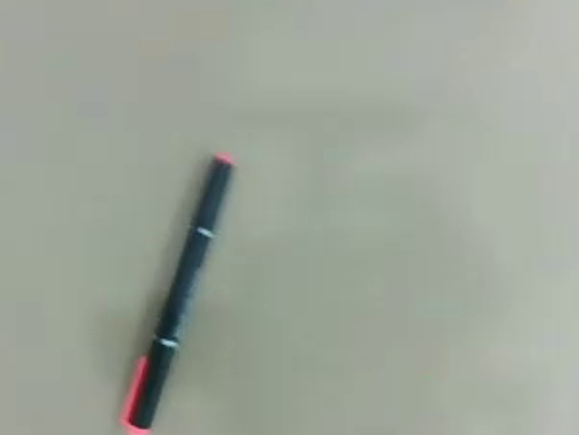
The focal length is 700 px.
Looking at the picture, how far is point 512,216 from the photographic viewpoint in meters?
0.347

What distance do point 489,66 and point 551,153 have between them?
56mm

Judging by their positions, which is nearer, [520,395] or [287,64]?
[287,64]

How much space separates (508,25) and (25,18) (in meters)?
0.234

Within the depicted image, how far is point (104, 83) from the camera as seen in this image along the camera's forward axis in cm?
29.8

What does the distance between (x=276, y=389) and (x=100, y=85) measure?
6.38 inches

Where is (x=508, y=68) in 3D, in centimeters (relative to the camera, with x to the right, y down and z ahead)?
(11.2, -7.6, 34.1)

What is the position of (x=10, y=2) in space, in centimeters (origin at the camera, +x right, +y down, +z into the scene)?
(-12.2, -9.8, 28.6)

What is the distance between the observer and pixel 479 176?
34.1cm

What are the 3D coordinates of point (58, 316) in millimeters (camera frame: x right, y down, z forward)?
(-103, 44, 300)

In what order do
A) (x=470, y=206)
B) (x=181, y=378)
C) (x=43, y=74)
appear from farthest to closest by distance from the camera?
(x=470, y=206) > (x=181, y=378) > (x=43, y=74)

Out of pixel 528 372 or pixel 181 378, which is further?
pixel 528 372

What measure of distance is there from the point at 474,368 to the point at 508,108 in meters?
0.133

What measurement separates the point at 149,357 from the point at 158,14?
154 millimetres

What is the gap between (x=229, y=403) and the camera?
1.052 ft

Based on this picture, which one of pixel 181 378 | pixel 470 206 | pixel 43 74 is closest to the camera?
pixel 43 74

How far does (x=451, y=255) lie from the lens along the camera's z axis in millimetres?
340

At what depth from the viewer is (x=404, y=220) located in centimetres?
33.3

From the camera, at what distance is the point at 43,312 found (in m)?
0.298

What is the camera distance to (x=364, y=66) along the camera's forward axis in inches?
12.74

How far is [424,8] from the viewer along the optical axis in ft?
1.078

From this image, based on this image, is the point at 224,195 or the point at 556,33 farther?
the point at 556,33

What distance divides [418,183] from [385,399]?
107 mm
